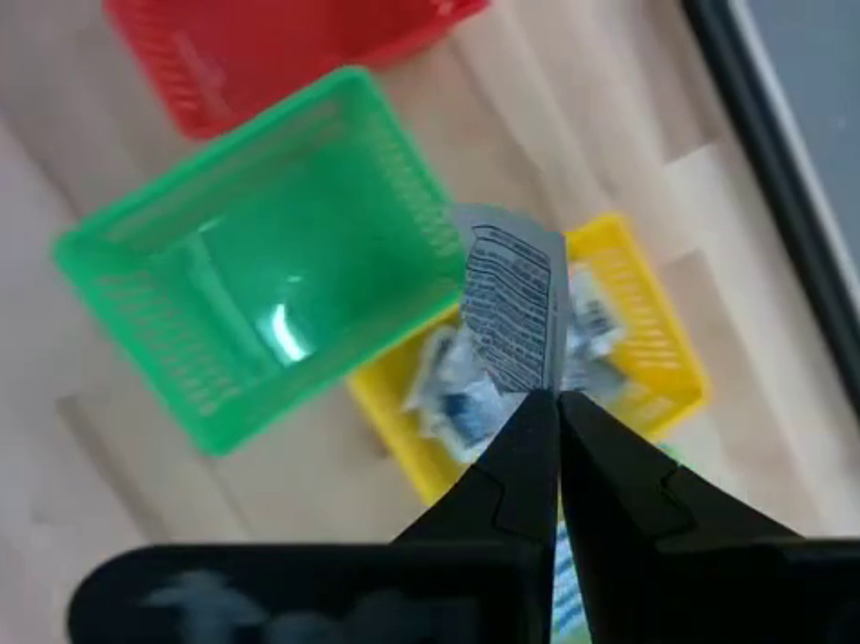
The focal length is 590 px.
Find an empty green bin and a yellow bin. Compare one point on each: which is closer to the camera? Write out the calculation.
Empty green bin: pixel (265, 272), depth ≈ 30.7 cm
Yellow bin: pixel (634, 353), depth ≈ 34.4 cm
Comparison: 30.7 < 34.4
Closer: empty green bin
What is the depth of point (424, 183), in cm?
27.2
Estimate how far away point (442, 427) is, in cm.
30.1
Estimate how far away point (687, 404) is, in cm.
31.2
